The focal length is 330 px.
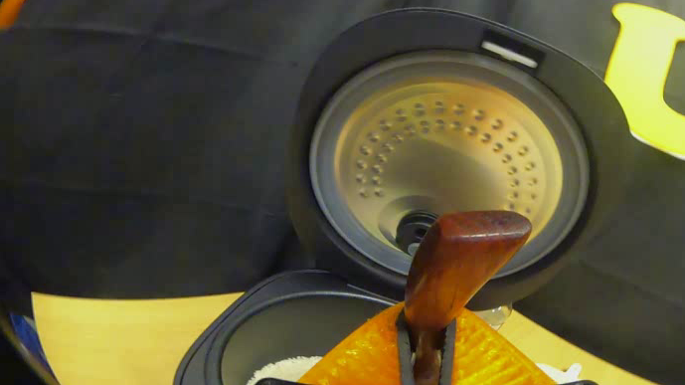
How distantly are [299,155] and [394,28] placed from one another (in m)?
0.105

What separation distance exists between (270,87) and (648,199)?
0.819 metres

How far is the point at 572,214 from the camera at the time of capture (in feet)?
0.516

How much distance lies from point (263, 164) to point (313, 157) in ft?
2.087

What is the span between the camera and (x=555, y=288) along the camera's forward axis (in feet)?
1.551

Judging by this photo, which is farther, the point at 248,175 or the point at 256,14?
the point at 248,175

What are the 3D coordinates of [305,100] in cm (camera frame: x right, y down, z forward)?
(-2.4, -6.0, 18.4)

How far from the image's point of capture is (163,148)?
68.9 cm

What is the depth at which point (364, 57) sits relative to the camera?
0.156 metres

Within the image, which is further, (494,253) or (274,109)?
(274,109)

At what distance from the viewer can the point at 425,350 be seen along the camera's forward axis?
0.108 m

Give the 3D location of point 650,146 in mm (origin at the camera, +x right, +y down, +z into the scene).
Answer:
(498, -78, 343)

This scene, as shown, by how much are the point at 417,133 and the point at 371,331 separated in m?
0.126

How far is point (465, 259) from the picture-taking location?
88mm

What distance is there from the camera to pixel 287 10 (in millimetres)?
619

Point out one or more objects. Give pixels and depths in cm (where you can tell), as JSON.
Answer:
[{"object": "wooden spoon", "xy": [451, 270], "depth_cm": 9.1}, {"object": "open rice cooker", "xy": [258, 343]}]

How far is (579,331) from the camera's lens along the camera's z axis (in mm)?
429

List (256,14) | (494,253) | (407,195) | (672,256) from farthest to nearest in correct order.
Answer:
(256,14), (672,256), (407,195), (494,253)
